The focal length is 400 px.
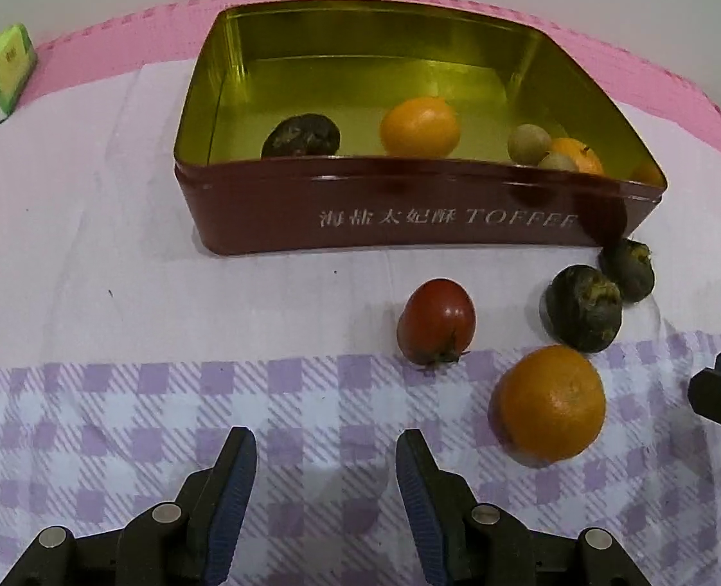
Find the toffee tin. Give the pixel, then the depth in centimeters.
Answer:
[387,222], 16.0 centimeters

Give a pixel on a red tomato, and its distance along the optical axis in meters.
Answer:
[436, 322], 0.134 meters

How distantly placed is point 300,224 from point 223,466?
0.10m

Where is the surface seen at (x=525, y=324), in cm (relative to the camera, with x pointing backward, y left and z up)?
(-16.3, -7.2, -1.2)

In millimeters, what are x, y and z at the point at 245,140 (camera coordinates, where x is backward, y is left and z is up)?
(-203, 62, 86)

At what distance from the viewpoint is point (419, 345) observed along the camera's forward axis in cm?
13.9

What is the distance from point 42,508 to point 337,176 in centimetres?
17.4

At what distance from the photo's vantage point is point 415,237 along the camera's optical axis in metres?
0.17

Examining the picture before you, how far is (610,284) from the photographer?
0.15 m

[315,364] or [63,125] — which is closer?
[315,364]

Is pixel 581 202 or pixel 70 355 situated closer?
pixel 70 355

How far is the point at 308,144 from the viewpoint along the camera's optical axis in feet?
0.54

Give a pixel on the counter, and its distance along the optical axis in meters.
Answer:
(1, 261), 0.153 meters

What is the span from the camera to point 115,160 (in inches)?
7.55

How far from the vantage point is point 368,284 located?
0.16m

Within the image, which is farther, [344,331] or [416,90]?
[416,90]

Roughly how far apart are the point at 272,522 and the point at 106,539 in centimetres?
6.5

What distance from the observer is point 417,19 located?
9.14 inches

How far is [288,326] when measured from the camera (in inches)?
5.95

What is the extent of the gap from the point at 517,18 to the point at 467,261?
0.38 meters
